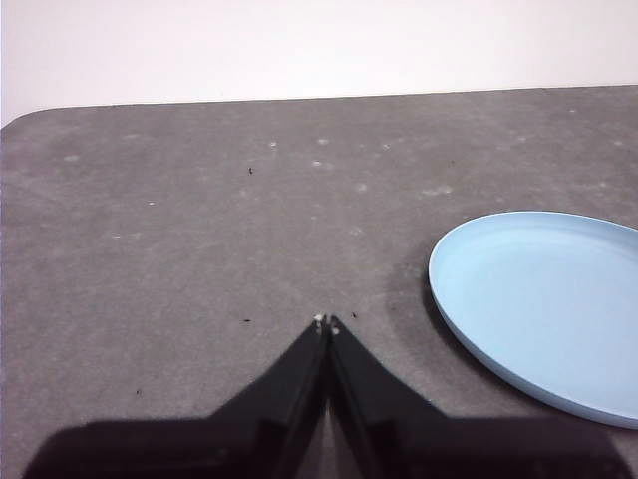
Pixel (79, 198) — depth?
[A] 18.0 in [B] 38.9 in
[A] 18.0 in
How far from the camera would you say pixel (501, 61) is?
[A] 61.2 in [B] 253.2 in [C] 30.1 in [D] 124.5 in
[C] 30.1 in
Pixel (364, 193) further away than pixel (617, 251)?
[A] Yes [B] No
[A] Yes
Is pixel (600, 86) at a shallower depth than pixel (444, 203)?
[A] Yes [B] No
[B] No
Work out how far pixel (525, 298) is from the camera's viewpoint.
[A] 12.6 in [B] 8.0 in
[A] 12.6 in
